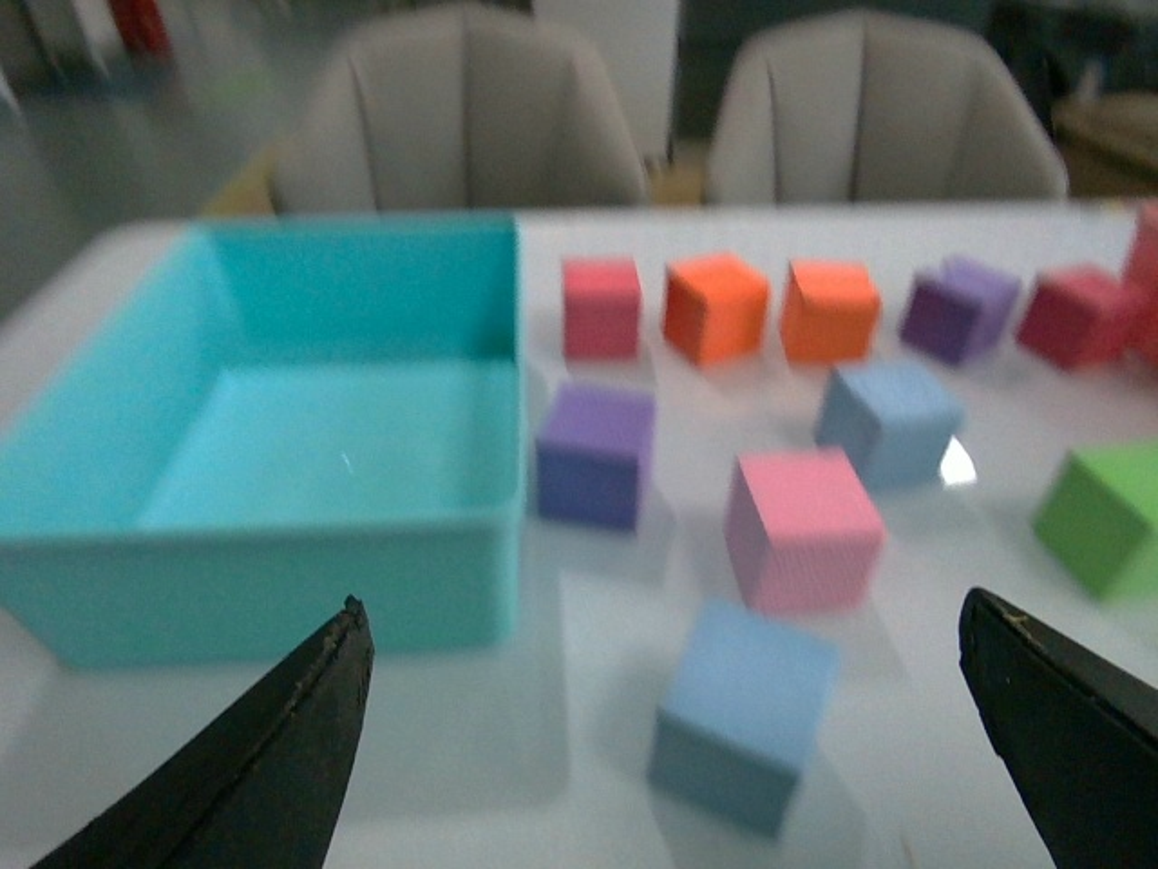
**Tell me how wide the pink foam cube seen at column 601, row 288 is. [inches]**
2.2 in

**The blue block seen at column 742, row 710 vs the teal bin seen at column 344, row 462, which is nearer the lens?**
The blue block, it seems.

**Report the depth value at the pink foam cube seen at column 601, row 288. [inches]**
The pink foam cube seen at column 601, row 288 sits about 20.9 in away.

